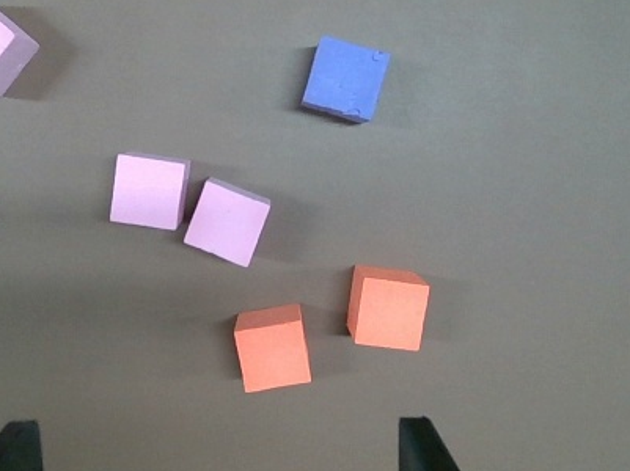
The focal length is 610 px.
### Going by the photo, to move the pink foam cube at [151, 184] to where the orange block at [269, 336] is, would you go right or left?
Right

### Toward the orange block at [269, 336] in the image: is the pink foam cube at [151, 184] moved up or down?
Down

